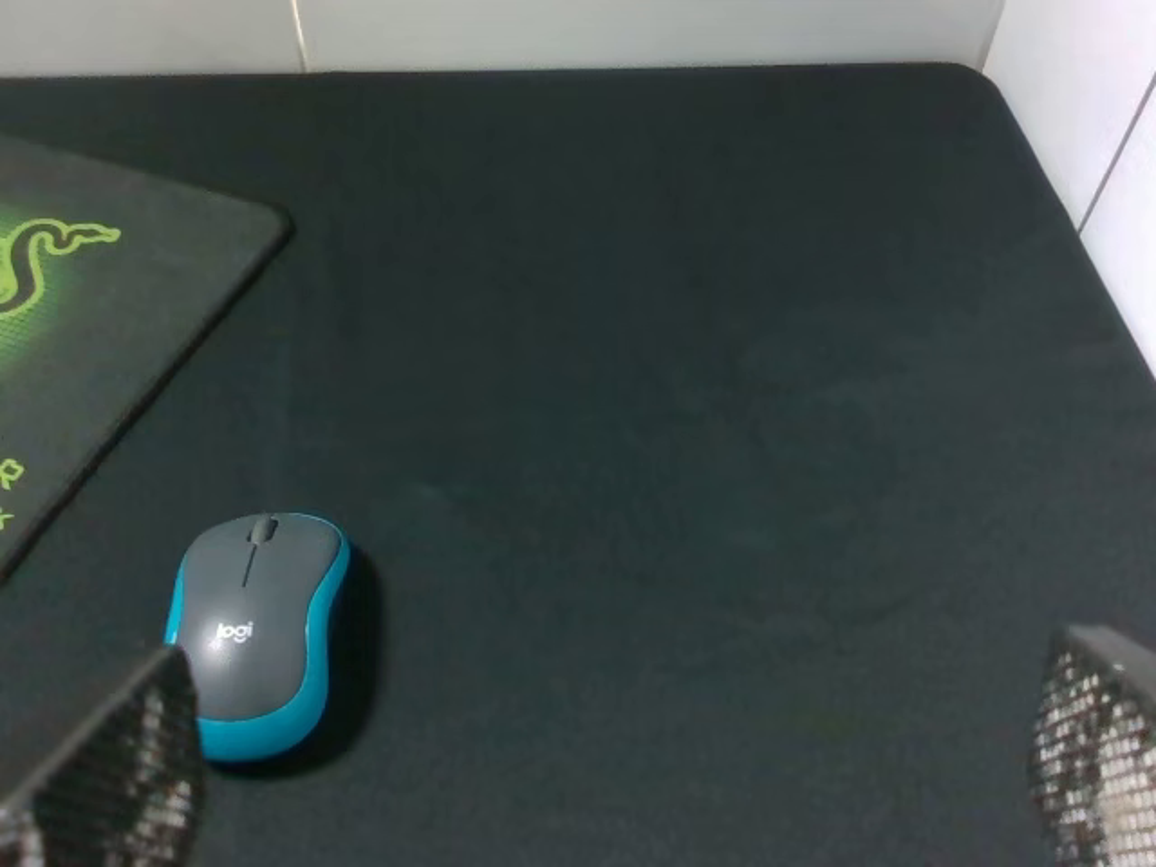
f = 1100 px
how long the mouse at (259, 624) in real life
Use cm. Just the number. 8.7
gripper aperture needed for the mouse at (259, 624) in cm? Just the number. 5.5
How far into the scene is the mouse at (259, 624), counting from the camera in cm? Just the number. 36.5
